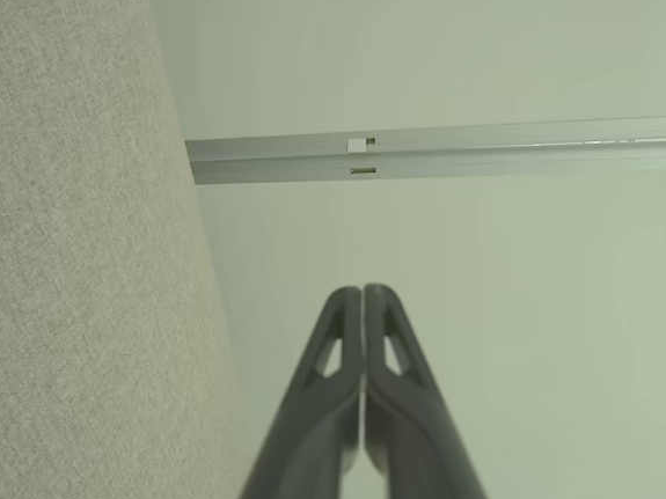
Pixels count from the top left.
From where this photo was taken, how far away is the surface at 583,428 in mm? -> The surface at 583,428 sits about 934 millimeters away.
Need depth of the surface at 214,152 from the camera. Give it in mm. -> Roughly 772 millimeters from the viewpoint.
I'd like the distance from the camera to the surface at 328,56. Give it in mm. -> 692 millimeters, roughly.
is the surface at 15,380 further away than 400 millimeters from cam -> no
